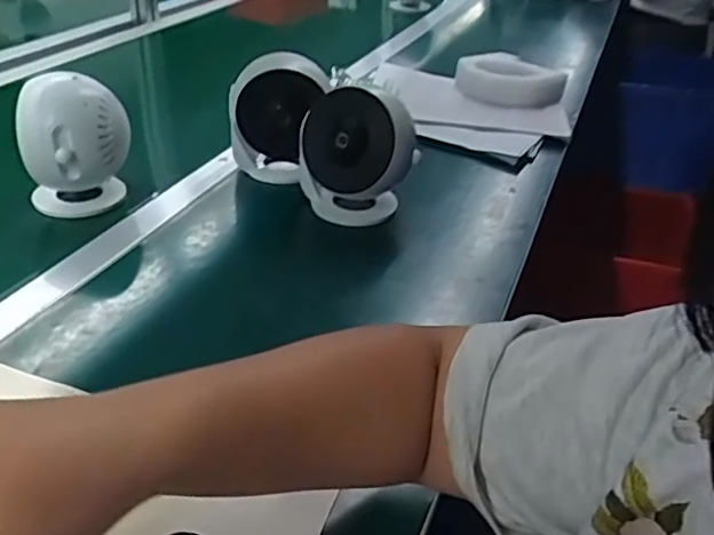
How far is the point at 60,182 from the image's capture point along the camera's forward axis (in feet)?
2.20

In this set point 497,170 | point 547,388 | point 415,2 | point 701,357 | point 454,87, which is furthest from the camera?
point 415,2

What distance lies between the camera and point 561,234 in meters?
1.72

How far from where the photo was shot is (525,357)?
332 millimetres

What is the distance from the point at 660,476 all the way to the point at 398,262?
16.49 inches

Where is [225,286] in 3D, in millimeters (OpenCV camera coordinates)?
(-117, 17, 609)

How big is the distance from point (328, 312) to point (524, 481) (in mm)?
304

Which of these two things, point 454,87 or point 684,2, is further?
point 684,2

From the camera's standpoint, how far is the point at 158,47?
1360 mm

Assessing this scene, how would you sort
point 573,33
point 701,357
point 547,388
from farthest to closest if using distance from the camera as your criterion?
point 573,33
point 547,388
point 701,357

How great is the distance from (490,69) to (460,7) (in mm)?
786

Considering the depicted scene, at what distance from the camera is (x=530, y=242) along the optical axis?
70.3 cm

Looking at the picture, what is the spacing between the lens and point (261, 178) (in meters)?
0.80

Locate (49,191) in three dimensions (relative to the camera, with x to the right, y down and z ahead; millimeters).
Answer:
(-318, -79, 705)

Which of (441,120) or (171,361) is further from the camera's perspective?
(441,120)

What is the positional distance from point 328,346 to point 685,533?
6.88 inches

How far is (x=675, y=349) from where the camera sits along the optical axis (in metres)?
0.28

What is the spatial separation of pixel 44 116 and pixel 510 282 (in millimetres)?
467

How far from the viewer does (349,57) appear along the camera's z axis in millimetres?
2196

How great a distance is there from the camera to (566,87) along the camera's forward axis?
1082 mm

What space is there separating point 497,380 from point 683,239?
1.75 meters

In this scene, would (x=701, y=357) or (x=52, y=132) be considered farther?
(x=52, y=132)

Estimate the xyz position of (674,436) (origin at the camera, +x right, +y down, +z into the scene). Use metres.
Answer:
(0.121, 0.064, 0.259)
